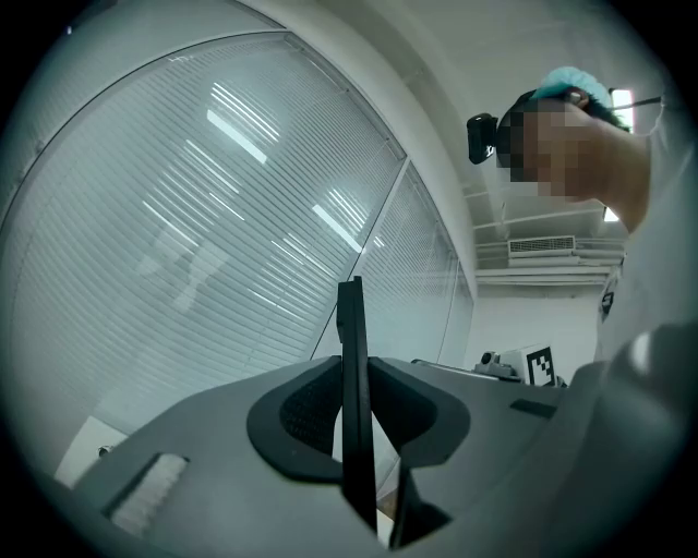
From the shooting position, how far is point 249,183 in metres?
0.331

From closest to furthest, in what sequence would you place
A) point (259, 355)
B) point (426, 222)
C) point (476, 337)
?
point (259, 355) < point (426, 222) < point (476, 337)

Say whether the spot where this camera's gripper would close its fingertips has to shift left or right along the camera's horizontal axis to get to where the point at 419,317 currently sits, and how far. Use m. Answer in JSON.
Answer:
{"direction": "right", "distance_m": 0.355}

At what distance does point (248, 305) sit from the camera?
1.159ft

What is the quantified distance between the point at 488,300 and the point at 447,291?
3.842ft

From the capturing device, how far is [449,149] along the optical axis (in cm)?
125.9

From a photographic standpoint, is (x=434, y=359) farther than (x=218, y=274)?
Yes

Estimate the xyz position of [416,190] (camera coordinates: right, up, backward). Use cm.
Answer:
(38.2, 51.1, -84.4)

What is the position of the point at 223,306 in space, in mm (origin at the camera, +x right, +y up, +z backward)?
(-284, -63, -315)

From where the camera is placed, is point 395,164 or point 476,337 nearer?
point 395,164

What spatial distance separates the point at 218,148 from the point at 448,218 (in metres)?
1.346

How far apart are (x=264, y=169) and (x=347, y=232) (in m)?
0.311

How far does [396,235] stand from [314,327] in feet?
1.678

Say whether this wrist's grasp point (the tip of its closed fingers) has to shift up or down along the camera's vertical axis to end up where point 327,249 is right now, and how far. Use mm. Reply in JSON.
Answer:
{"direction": "up", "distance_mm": 144}

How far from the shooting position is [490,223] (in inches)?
59.46

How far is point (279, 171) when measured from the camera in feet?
1.246

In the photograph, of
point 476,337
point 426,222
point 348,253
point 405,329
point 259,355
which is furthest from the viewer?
point 476,337

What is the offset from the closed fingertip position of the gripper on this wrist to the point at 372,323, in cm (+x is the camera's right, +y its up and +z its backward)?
(7.7, -11.3, -48.7)

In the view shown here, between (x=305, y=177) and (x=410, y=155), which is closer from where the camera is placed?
(x=305, y=177)

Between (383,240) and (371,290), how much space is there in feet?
0.692

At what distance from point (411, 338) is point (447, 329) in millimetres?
502

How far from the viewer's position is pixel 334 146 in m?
0.492

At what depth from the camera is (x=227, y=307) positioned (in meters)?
0.322

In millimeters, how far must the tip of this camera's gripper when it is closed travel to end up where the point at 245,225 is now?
384

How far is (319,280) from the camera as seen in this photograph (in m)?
0.475

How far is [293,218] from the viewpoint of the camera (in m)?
0.419

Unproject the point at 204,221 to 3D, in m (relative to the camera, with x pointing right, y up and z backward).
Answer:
(-0.311, 0.122, -0.275)
